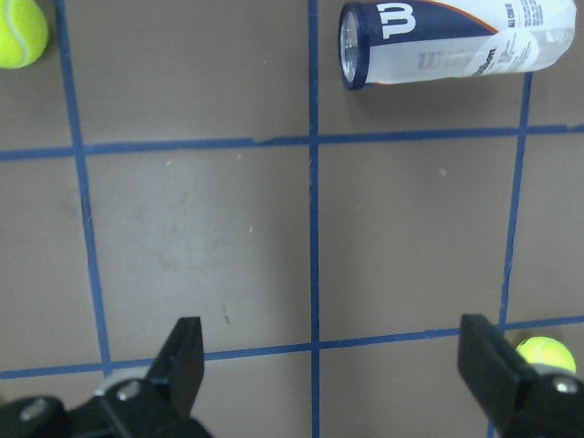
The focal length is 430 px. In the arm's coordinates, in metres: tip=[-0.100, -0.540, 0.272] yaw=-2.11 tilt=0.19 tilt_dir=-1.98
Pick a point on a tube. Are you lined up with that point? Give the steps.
Tube: at (455, 41)
Spot straight below the gripper: (261, 203)
Error right in the image ≈ 0.169 m
Error up in the image ≈ 0.149 m
Image right, in the arm's axes = (cos(yaw), sin(yaw)) = (cos(-2.11), sin(-2.11)) = (-0.513, -0.858)
Image up, in the arm's axes = (-sin(yaw), cos(yaw)) = (0.858, -0.513)
Move = error right × image right + error up × image up = 0.169 × (-0.513, -0.858) + 0.149 × (0.858, -0.513) = (0.041, -0.221) m
Target = tip + move = (-0.100, -0.540) + (0.041, -0.221) = (-0.059, -0.761) m
Length of the move = √(0.041² + (-0.221)²) = 0.225 m
Lined up (within 0.02 m)? 0.225 ≥ 0.02, so no
